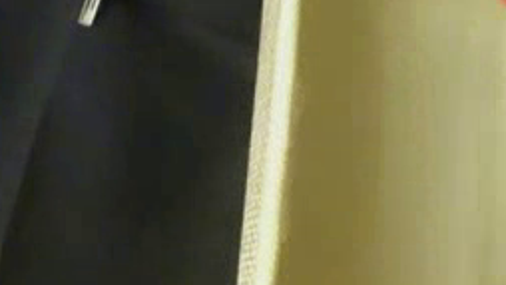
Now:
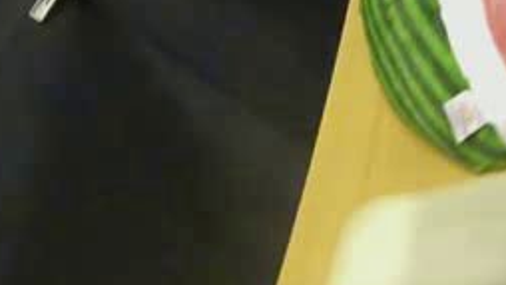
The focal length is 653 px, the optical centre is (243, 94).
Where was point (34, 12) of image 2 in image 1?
[83, 19]
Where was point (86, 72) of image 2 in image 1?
[143, 60]
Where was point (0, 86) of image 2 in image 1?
[70, 90]
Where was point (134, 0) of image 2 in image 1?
out of view
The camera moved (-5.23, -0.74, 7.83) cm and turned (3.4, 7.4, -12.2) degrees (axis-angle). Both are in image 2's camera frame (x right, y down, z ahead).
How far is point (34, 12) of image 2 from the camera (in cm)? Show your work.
Same point in image 1: (83, 19)
Lens distortion: too large to triangulate
Depth by eye ≈ 89.2 cm
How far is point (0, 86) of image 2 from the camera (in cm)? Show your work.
Same point in image 1: (70, 90)
Lens distortion: too large to triangulate
Depth by eye ≈ 84.0 cm
